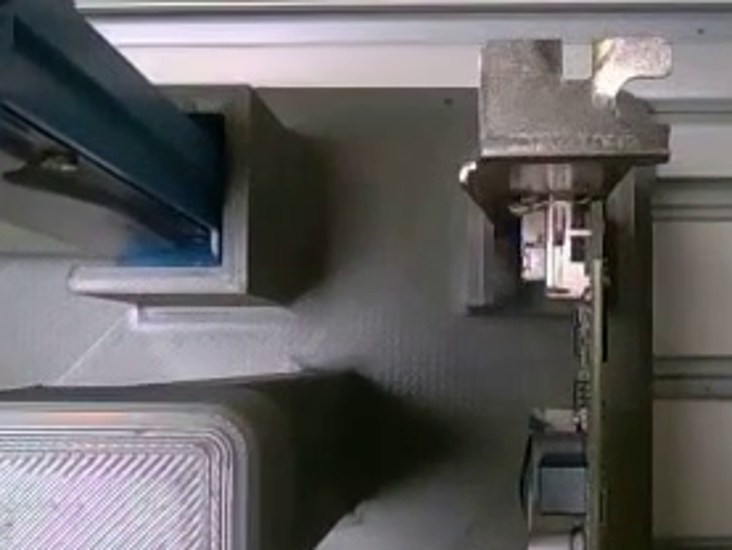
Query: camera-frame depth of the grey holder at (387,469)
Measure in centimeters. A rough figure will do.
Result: around 22 cm
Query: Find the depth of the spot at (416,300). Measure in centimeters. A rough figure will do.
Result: around 23 cm
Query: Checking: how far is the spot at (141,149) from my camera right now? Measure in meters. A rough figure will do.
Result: around 0.16 m
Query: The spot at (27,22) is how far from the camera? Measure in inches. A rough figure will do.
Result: around 5 in
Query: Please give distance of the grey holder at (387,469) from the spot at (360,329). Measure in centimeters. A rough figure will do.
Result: around 3 cm
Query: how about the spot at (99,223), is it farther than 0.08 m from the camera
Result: yes
